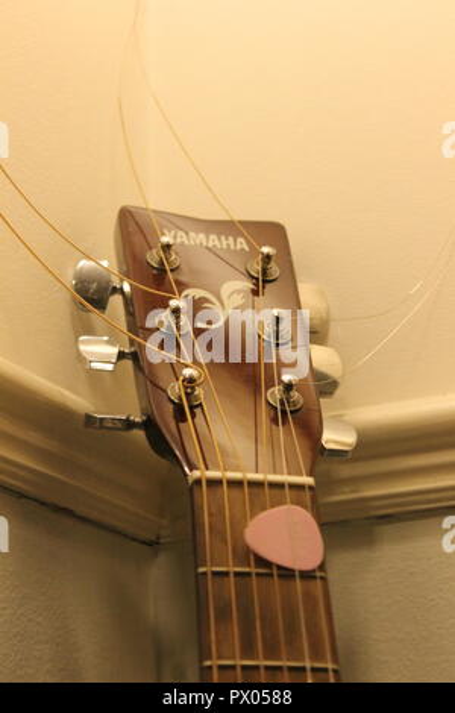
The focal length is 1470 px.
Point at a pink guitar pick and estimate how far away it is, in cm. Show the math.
Pixel: (287, 537)
Edges: (249, 524), (323, 552)
Size in the image = √((323 - 249)² + (552 - 524)²) = 79 px
Physical size ≈ 2.7 cm
Distance = focal length · physical size / size in the image = 1470 · 2.7 / 79 = 50.2 cm
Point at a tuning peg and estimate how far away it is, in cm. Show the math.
Pixel: (114, 422)
Edges: (84, 422), (146, 422)
Size in the image = 146 - 84 = 62 px
Physical size ≈ 2.3 cm
Distance = focal length · physical size / size in the image = 1470 · 2.3 / 62 = 54.5 cm
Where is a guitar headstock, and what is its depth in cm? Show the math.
Pixel: (225, 381)
Edges: (173, 214), (264, 472)
Size in the image = √((264 - 173)² + (472 - 214)²) = 274 px
Physical size ≈ 10.5 cm
Distance = focal length · physical size / size in the image = 1470 · 10.5 / 274 = 56.3 cm
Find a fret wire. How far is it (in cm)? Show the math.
Pixel: (275, 665)
Edges: (202, 662), (338, 666)
Size in the image = √((338 - 202)² + (666 - 662)²) = 136 px
Physical size ≈ 4.5 cm
Distance = focal length · physical size / size in the image = 1470 · 4.5 / 136 = 48.6 cm
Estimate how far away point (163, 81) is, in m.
0.729
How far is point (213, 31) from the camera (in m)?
0.736
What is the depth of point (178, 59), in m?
0.735
